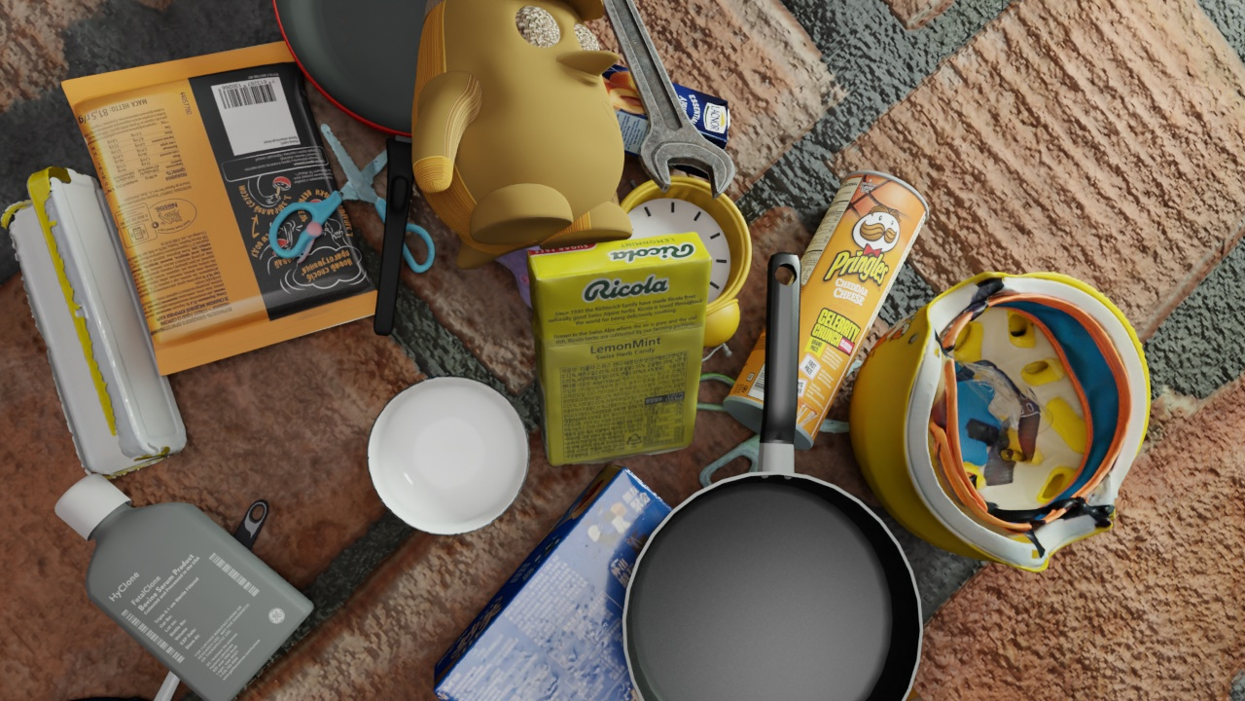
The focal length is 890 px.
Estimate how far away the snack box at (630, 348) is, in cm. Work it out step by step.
Edge pixels: (619, 240), (618, 459)
Real span parallel to the image plane ≈ 15.9 cm
Apparent span = sqrt((619 - 618)^2 + (459 - 240)^2) = 219 px
Distance from the camera = focal length * real span / apparent span = 890 * 15.9 / 219 = 64.6 cm
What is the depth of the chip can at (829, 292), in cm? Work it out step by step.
Edge pixels: (888, 174), (757, 431)
Real span parallel to the image plane ≈ 22.7 cm
Apparent span = sqrt((888 - 757)^2 + (431 - 174)^2) = 288 px
Distance from the camera = focal length * real span / apparent span = 890 * 22.7 / 288 = 70.1 cm
